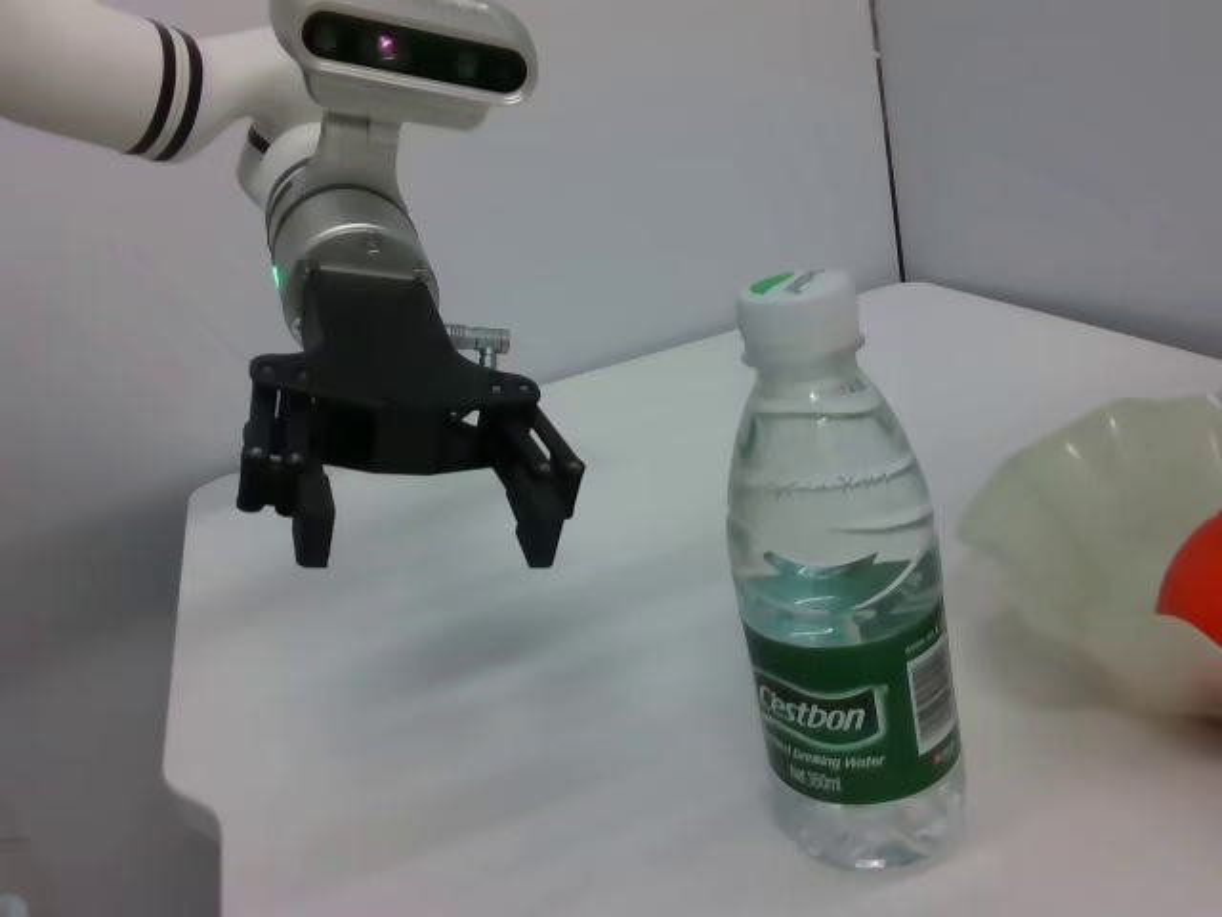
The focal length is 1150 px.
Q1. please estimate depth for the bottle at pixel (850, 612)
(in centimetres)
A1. 31.7

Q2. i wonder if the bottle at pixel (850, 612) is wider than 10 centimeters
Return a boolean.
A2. False

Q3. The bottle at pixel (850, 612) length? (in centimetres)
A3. 18.1

